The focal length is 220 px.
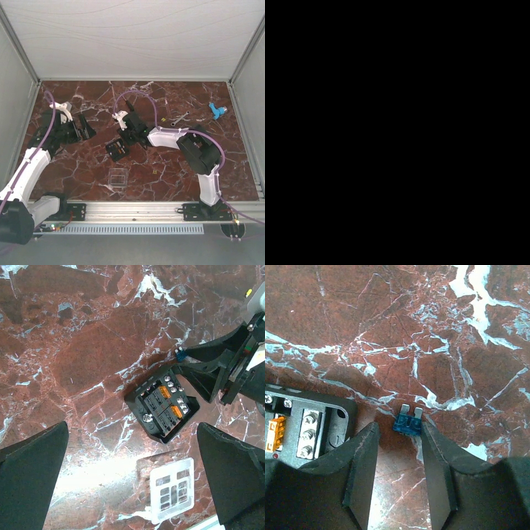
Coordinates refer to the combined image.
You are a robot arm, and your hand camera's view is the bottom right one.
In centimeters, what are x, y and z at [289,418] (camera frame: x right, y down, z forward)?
(-6.3, 1.2, 12.5)

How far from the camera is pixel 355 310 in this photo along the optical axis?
14.2 cm

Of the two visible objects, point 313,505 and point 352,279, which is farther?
point 352,279

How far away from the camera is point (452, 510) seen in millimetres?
63

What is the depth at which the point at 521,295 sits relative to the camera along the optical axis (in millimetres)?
142

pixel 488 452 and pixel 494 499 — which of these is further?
pixel 488 452

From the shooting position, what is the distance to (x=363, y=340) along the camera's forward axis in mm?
145

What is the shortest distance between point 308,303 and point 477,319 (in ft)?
0.37

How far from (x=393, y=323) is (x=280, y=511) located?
127 mm

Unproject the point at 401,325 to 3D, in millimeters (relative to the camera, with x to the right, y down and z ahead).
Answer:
(2, -48, 144)

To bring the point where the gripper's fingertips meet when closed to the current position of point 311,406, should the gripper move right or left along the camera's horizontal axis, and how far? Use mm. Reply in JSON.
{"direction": "left", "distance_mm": 46}

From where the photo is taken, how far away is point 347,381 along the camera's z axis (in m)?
0.15

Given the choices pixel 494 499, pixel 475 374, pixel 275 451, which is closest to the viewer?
pixel 494 499

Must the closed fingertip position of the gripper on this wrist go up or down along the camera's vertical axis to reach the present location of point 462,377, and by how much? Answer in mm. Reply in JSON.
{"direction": "up", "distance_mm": 33}

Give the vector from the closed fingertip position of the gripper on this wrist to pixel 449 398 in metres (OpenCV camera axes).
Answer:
(0.039, -0.019, 0.001)

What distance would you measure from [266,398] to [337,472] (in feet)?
0.32

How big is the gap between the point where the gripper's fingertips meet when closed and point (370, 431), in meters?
0.03

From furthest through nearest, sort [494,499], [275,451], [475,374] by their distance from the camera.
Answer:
[475,374], [275,451], [494,499]

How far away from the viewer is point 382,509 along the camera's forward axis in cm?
16.0

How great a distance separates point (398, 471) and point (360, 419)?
0.05 metres

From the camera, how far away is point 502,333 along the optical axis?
14.5 cm

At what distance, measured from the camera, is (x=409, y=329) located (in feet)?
0.47

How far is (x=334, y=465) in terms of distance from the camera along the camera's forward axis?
0.07 metres

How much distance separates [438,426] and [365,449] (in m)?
0.07

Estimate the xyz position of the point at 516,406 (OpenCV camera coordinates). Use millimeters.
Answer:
(85, 6, 151)

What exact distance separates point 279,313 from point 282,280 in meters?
0.02
